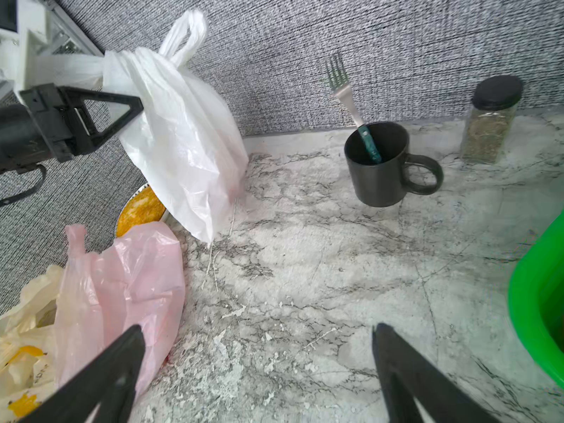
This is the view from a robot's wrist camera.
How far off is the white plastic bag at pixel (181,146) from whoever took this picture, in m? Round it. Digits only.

0.29

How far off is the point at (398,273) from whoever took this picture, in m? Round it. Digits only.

0.35

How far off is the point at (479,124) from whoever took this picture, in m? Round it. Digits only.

0.33

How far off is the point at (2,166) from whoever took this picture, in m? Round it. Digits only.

0.21

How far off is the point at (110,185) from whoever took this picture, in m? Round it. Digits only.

0.72

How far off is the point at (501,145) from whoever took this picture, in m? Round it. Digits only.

0.34

